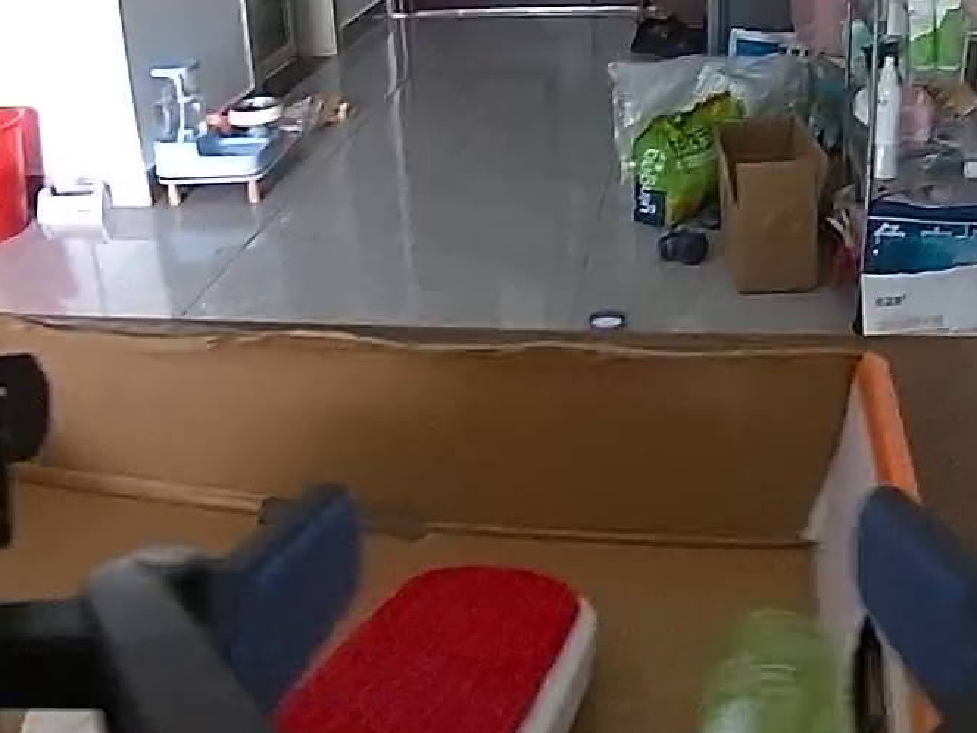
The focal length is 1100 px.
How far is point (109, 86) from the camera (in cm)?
257.5
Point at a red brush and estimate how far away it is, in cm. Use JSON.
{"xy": [456, 695], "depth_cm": 20.9}
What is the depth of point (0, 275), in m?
2.417
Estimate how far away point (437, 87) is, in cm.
368.7
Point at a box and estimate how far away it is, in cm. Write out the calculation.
Location: (774, 171)
Edge pixels: (721, 208), (818, 202)
Size in pixels = √((818 − 721)² + (208 − 202)²) = 97 px
True size ≈ 19.0 cm
Depth = focal length × true size / size in pixels = 1100 × 19.0 / 97 = 215.5 cm
